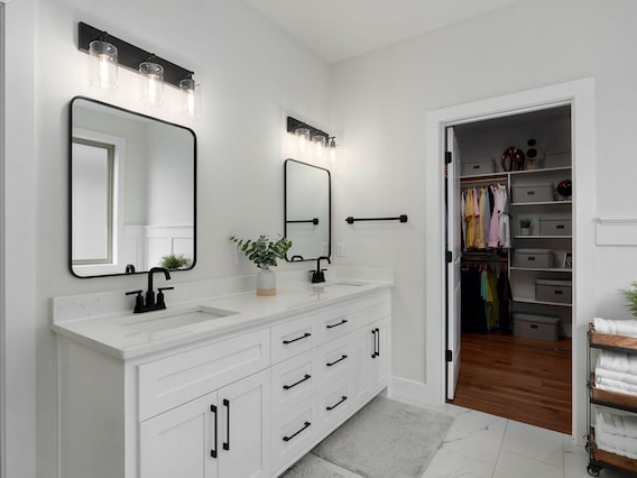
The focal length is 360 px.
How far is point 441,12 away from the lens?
8.25ft

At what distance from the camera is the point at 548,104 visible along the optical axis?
230 centimetres

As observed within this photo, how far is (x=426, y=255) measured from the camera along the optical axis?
272 cm

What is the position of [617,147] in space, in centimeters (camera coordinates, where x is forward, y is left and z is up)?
(209, -170, 52)

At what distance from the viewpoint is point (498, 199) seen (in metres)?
4.67

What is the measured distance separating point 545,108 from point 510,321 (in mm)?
3235

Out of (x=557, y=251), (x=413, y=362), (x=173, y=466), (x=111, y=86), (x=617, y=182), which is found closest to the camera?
(x=173, y=466)

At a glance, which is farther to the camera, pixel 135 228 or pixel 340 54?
pixel 340 54

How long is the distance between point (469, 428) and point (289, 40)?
3.02 m

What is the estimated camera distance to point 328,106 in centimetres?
319

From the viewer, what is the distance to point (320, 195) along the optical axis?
303 cm

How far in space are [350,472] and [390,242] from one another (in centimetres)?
161

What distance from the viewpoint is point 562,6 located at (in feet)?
7.40

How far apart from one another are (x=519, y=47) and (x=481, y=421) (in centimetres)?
250

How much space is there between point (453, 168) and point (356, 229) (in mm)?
899

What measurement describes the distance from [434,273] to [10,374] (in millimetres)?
2440

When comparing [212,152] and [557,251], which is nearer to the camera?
[212,152]

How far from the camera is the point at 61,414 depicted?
1420 millimetres

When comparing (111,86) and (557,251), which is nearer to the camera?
(111,86)

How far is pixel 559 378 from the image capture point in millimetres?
3218

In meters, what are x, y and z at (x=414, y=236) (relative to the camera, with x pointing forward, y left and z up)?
(2.78, -0.73, 0.02)

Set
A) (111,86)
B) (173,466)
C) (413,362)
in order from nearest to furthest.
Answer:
(173,466)
(111,86)
(413,362)

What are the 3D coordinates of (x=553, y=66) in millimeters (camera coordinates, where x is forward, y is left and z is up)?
(2289, -1465, 1075)
